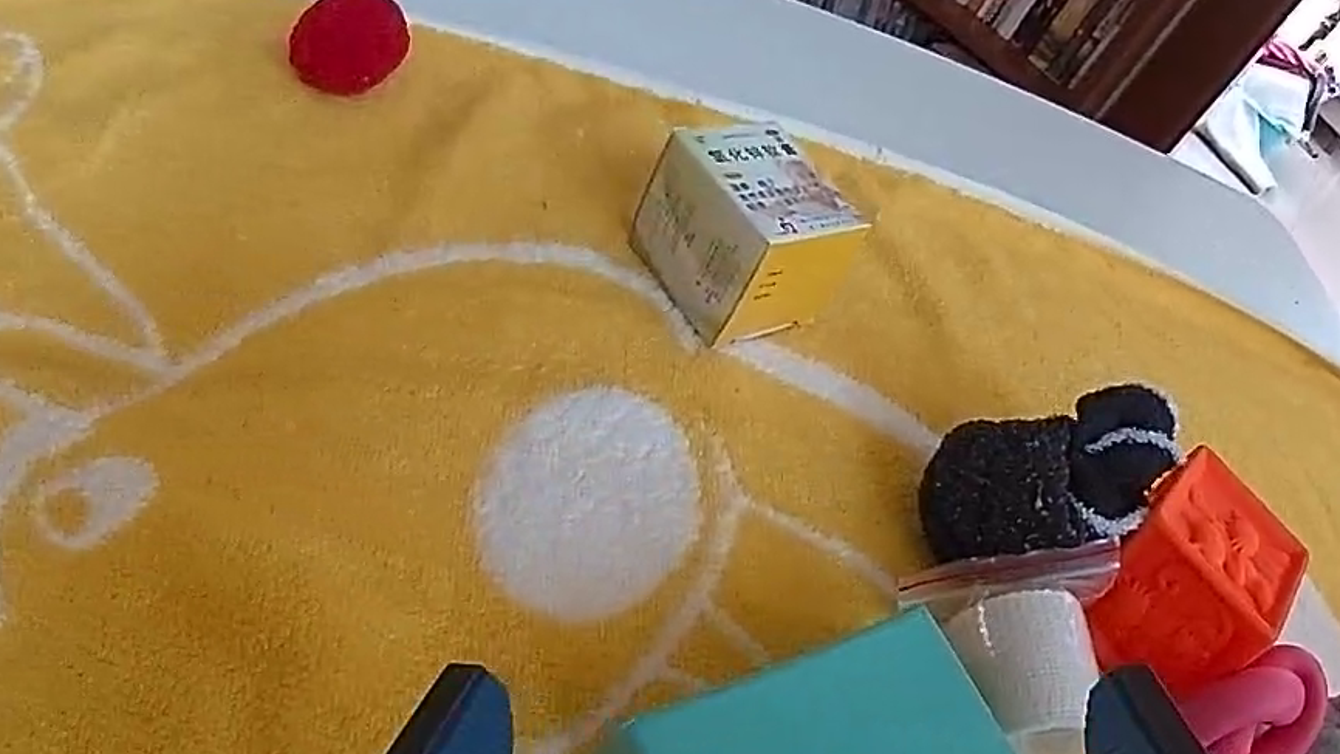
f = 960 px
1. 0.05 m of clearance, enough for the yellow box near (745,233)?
no
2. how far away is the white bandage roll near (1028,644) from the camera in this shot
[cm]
approx. 21.9 cm
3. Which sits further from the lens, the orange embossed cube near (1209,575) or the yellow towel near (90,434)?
the orange embossed cube
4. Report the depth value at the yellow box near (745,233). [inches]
approx. 10.3 in
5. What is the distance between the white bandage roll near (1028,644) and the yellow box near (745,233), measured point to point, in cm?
approx. 13.3 cm
